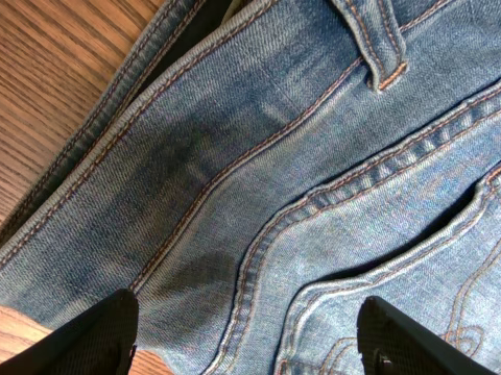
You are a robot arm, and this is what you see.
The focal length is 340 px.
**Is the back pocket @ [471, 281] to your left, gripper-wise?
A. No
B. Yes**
A.

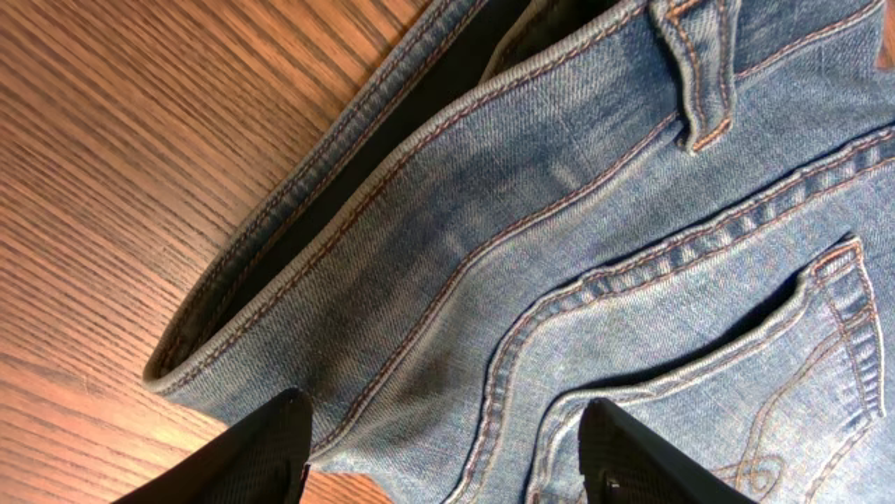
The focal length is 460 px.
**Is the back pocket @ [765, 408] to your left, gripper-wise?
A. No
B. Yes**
A.

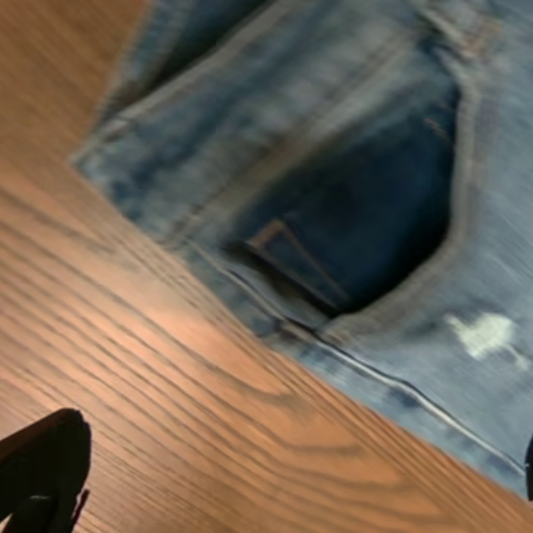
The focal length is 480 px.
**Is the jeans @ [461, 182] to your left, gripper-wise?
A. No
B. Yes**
A.

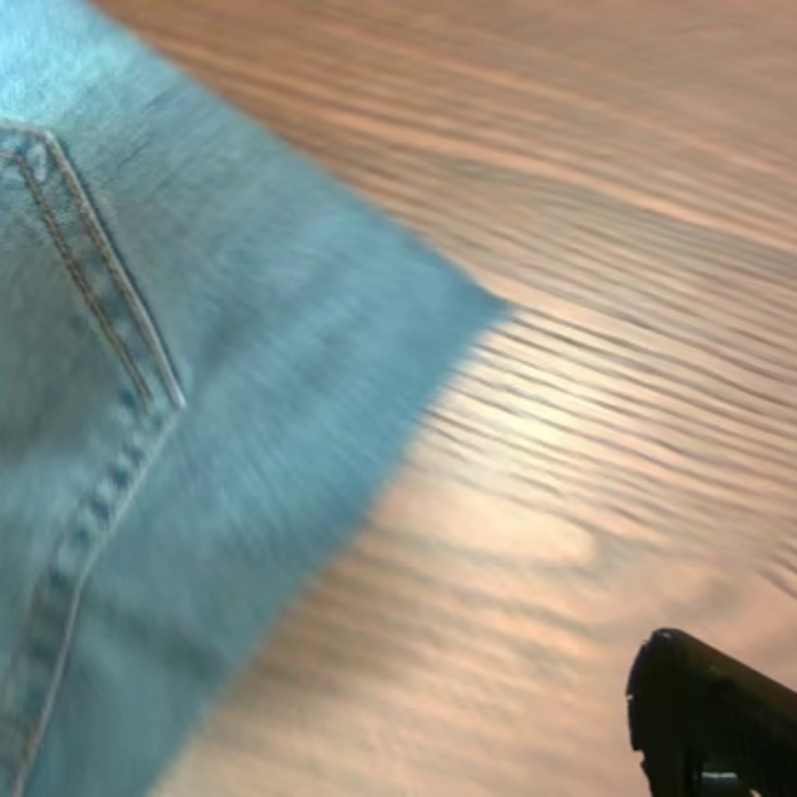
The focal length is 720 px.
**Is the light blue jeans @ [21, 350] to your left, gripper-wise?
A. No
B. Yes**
B.

